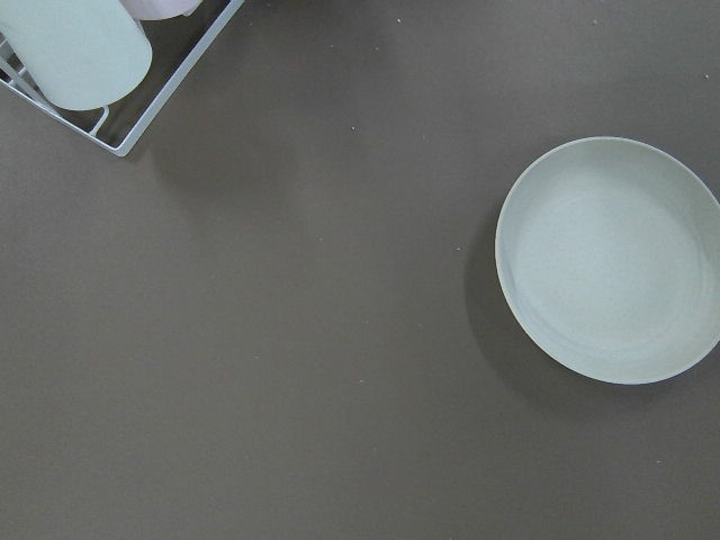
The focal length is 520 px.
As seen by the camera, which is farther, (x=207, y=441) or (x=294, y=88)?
(x=294, y=88)

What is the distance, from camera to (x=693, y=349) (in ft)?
1.368

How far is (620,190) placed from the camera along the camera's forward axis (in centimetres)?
44.7

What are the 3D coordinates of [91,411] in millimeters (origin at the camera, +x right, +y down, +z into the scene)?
(-197, 101, 382)

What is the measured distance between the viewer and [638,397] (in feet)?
1.376

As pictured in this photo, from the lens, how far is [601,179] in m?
0.446

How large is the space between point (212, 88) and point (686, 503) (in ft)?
1.659

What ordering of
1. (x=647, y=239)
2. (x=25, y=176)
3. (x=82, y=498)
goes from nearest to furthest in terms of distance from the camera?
(x=82, y=498) → (x=25, y=176) → (x=647, y=239)

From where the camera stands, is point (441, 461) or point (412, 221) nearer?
point (441, 461)

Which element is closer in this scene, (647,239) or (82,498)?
(82,498)

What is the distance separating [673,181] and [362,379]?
0.308m

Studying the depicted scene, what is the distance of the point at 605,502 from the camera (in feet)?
1.320

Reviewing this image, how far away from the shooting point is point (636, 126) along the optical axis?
462 mm

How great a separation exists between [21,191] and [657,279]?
517 millimetres

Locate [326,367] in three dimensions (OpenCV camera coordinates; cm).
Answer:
(-2.6, 7.2, 40.2)

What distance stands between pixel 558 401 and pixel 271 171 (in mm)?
294

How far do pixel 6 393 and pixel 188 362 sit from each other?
0.430 feet

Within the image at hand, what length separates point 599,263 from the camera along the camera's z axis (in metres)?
0.434

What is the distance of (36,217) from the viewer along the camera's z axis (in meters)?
0.403

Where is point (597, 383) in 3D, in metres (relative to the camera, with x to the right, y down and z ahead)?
(0.190, 0.088, 0.419)

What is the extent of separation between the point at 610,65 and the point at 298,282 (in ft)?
1.119

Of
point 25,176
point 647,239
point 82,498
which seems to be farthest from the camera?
point 647,239

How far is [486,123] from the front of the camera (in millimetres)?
451
